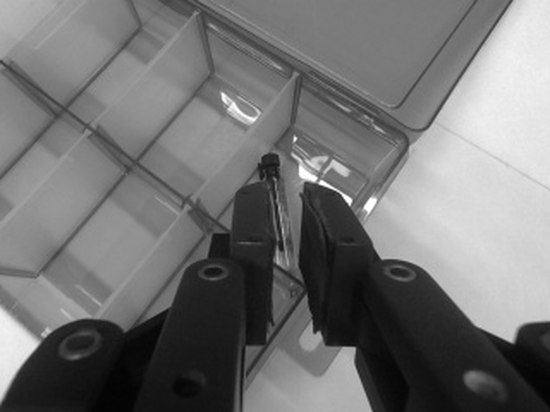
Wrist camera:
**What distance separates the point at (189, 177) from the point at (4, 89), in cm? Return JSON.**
{"answer_cm": 8.3}

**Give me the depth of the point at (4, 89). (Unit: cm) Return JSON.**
{"answer_cm": 14.6}

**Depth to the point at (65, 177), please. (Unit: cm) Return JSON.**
{"answer_cm": 13.7}

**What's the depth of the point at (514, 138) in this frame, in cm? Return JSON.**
{"answer_cm": 18.1}

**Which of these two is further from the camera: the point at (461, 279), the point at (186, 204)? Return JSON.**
{"answer": "point at (461, 279)"}

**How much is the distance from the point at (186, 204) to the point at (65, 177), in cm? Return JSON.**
{"answer_cm": 5.1}

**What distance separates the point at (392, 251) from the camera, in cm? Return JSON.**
{"answer_cm": 16.6}

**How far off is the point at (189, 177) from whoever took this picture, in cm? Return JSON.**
{"answer_cm": 17.1}

